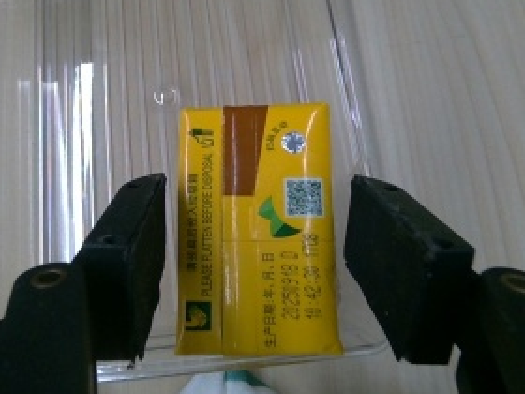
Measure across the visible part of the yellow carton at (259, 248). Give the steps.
Actual size ≈ 6.1 cm
Edges: (259, 107), (259, 353)
Apparent size = 353 − 107 = 246 px
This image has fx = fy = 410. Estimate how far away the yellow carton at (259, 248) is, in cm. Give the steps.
Distance = focal length × actual size ÷ apparent size = 410 × 6.1 ÷ 246 = 10.2 cm
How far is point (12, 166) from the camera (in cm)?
22.8
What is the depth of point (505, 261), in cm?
20.5
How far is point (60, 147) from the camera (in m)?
0.229
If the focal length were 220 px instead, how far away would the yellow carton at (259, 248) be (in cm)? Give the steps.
Distance = focal length × actual size ÷ apparent size = 220 × 6.1 ÷ 246 = 5.5 cm
